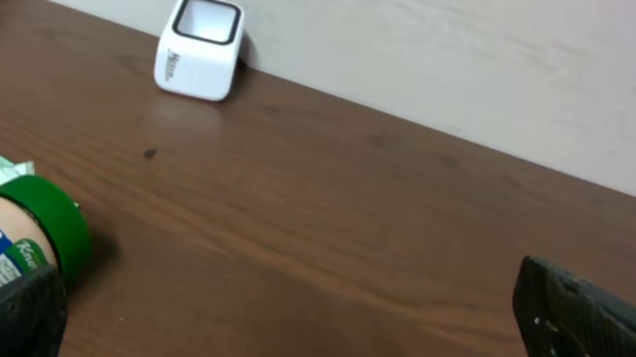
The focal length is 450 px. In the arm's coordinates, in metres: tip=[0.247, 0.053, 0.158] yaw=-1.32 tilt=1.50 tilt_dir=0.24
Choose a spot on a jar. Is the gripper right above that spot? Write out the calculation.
Jar: at (15, 231)
Spot straight below the gripper: below the picture
Gap right in the picture ≈ -0.115 m
Gap up in the picture ≈ 0.104 m
Picture right, in the arm's axes = (cos(yaw), sin(yaw)) = (cos(-1.32), sin(-1.32)) = (0.248, -0.969)
Picture up, in the arm's axes = (-sin(yaw), cos(yaw)) = (0.969, 0.248)
Move = gap right · picture right + gap up · picture up = -0.115 · (0.248, -0.969) + 0.104 · (0.969, 0.248) = (0.072, 0.137) m
New position = tip + move = (0.247, 0.053) + (0.072, 0.137) = (0.319, 0.190) m
Distance to move = √(0.072² + 0.137²) = 0.155 m
Lined up (within 0.02 m)? 0.155 ≥ 0.02, so no
